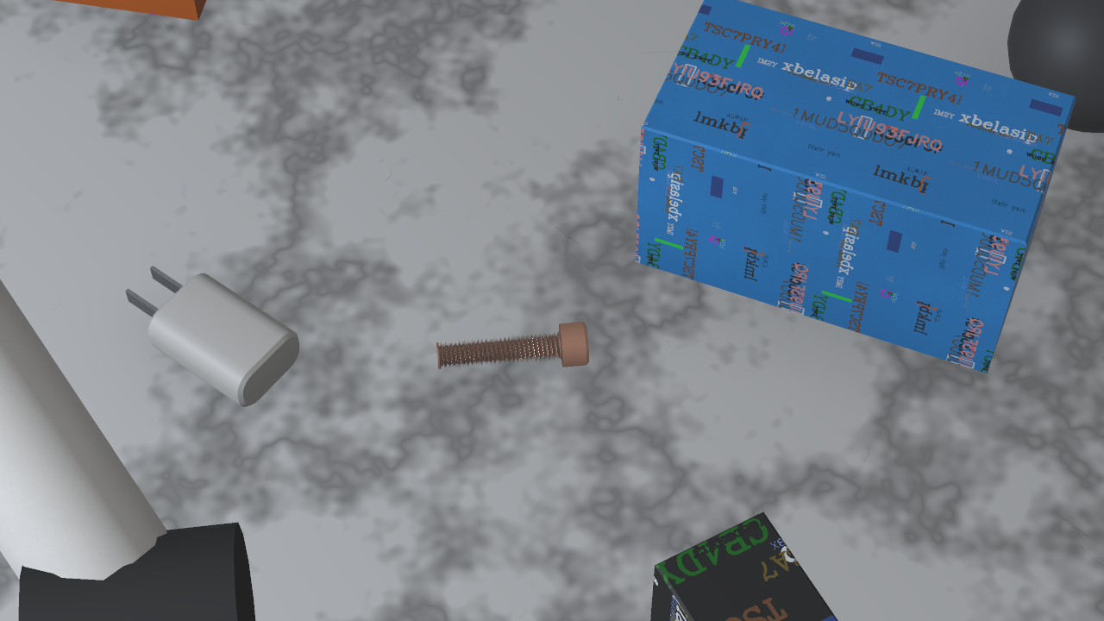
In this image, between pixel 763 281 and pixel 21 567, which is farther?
pixel 763 281

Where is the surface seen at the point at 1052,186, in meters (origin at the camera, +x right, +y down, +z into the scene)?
(0.189, -0.047, 0.775)

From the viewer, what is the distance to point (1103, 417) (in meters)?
0.717

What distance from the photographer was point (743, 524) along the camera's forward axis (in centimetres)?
59.1

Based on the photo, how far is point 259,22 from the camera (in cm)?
82.6

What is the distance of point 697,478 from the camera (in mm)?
704

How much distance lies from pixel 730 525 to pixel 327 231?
191 millimetres

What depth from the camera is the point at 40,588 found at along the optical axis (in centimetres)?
53.8

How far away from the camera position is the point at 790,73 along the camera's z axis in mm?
706

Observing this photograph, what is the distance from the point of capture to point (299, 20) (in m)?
0.826

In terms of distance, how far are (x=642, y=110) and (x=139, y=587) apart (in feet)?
1.093

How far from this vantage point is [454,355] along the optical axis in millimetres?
721

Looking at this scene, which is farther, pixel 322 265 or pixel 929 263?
pixel 322 265

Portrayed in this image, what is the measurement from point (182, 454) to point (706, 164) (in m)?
0.207

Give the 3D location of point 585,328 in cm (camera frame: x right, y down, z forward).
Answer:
(1.2, 0.6, 72.1)

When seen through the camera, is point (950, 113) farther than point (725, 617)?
Yes

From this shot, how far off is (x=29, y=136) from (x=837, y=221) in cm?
31.7
